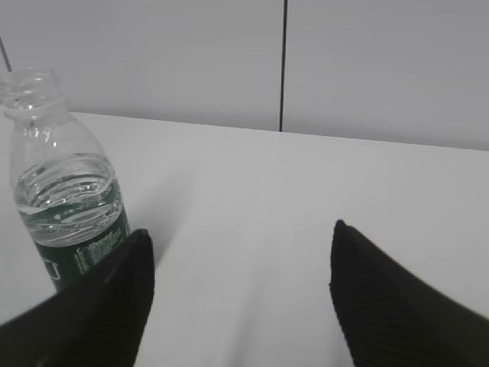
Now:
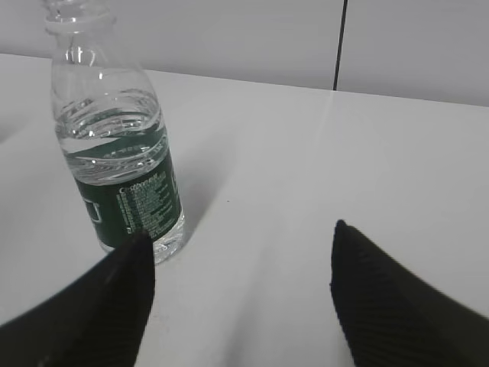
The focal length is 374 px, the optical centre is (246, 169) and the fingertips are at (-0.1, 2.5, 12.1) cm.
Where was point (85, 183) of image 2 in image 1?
[43, 246]
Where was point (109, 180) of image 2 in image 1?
[67, 242]
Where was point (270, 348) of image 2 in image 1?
out of view
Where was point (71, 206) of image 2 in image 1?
[28, 261]
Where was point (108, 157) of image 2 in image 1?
[65, 221]
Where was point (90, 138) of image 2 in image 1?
[48, 205]
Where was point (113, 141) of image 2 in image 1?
[70, 205]
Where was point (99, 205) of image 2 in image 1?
[58, 264]
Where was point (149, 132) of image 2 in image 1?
[106, 194]
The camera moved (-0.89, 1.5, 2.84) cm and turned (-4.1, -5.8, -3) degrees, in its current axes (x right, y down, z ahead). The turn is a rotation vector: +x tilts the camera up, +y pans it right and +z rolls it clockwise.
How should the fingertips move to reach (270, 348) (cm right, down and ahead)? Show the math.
In image 1: out of view, so can't triangulate
Estimated depth ≈ 21.6 cm
Right of the camera = (x − centre x) × depth ÷ focal length = (270 − 246) × 21.6 ÷ 374 = 1.4 cm
Down from the camera = (y − centre y) × depth ÷ focal length = (348 − 169) × 21.6 ÷ 374 = 10.3 cm
Offset = (right, down, depth) − fingertips = (1.4, 10.3, 21.6) − (-0.1, 2.5, 12.1) = (1.5, 7.8, 9.5) cm
Would closing now pinch that exact spot? no
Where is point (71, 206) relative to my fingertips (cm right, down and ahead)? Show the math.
In image 1: (28, 261)
Lens distortion: small
Without the rotation = (28, 261) rotated by (4.1, 5.8, 3) degrees = (75, 219)
Parallax in y = 219 − 206 = 13 px
Pixels from centre = 219 − 169 = 50 px
Depth = (focal length × move down − pixels from centre × move ahead) ÷ parallax = (374 × 1.5 − 50 × 2.84) ÷ 13 = (561 − 142) ÷ 13 = 419 ÷ 13 = 32.2 cm
Right of the camera ≈ -14.9 cm
Down from the camera ≈ 3.2 cm
Offset = (right, down, depth) − fingertips = (-14.9, 3.2, 32.2) − (-0.1, 2.5, 12.1) = (-14.8, 0.7, 20.1) cm
Would closing now pinch that exact spot? no
